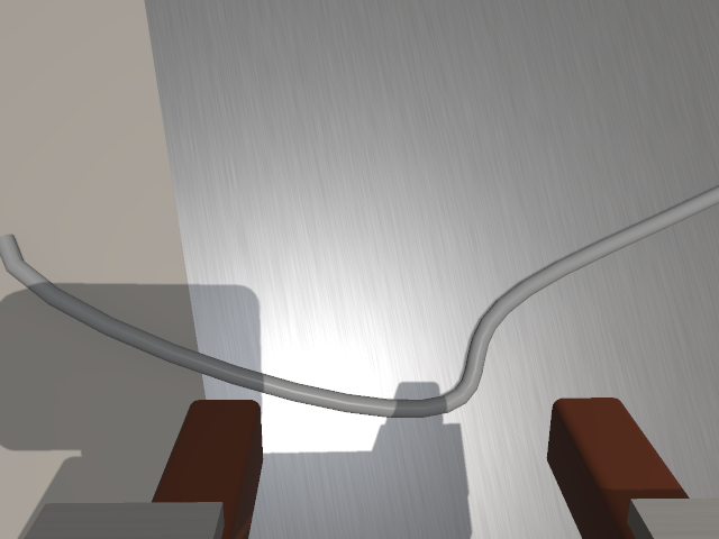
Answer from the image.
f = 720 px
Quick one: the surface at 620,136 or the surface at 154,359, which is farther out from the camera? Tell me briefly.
The surface at 620,136 is the more distant one.
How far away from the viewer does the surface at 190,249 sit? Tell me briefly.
Roughly 21.9 centimetres.
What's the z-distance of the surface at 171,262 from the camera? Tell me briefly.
Estimated at 21.7 centimetres.
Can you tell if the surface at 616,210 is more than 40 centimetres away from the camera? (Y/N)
N
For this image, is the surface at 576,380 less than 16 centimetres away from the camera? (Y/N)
N
